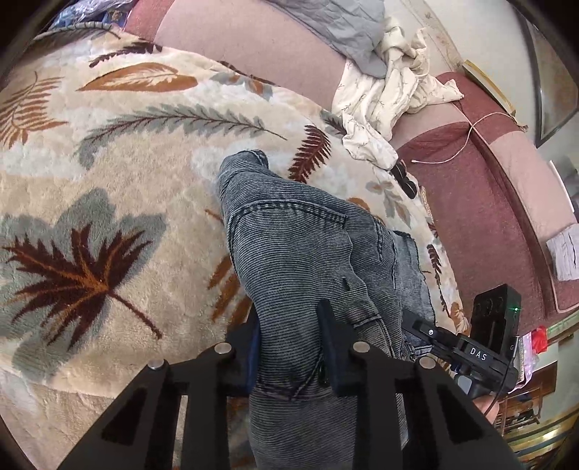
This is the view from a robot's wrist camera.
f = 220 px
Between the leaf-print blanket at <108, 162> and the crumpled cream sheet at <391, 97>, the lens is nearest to the leaf-print blanket.
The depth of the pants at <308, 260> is thirteen centimetres.
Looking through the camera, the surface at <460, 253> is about fifty-five centimetres away.
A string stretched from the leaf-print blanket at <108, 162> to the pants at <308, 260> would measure eighteen centimetres.
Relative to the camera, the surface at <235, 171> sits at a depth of sixteen centimetres.
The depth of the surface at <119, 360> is nine centimetres.
